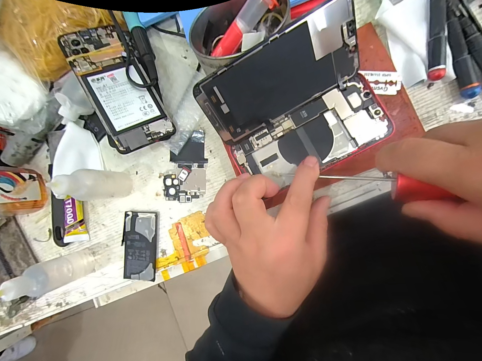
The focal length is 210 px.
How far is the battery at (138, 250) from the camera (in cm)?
27.1
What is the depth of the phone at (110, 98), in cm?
24.9
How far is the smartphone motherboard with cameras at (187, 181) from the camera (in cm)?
26.8
